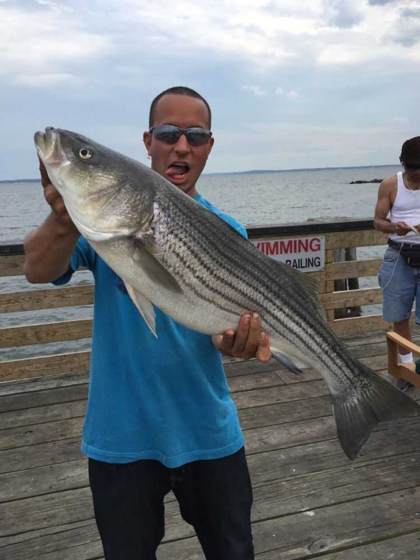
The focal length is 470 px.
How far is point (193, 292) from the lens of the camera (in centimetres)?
198

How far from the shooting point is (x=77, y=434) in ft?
14.5

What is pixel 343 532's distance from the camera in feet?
10.3

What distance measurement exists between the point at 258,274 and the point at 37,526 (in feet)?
8.21

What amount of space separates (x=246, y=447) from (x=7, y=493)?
6.48 feet

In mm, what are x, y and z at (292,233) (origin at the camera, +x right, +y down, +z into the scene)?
(1104, -622, 6277)

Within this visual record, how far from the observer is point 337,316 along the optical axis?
29.2ft

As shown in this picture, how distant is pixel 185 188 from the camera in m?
2.40

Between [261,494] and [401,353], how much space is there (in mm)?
2874

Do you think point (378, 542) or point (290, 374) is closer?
point (378, 542)

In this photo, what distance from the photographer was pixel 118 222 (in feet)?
6.13

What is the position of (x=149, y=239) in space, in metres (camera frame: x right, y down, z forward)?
(-0.24, -0.16, 1.88)

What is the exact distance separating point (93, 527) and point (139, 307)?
217 cm

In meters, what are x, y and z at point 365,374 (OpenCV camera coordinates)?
(0.79, 0.48, 2.36)

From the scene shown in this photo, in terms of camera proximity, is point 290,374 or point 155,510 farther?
point 290,374

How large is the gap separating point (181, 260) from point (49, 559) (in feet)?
7.57

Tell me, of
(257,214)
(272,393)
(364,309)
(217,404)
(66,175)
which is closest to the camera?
(66,175)

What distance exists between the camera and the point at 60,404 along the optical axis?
5035mm

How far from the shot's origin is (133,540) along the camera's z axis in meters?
2.00

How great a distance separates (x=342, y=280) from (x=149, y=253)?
7073 millimetres

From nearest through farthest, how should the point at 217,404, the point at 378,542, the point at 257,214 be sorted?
the point at 217,404, the point at 378,542, the point at 257,214

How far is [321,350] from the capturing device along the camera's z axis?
231 cm
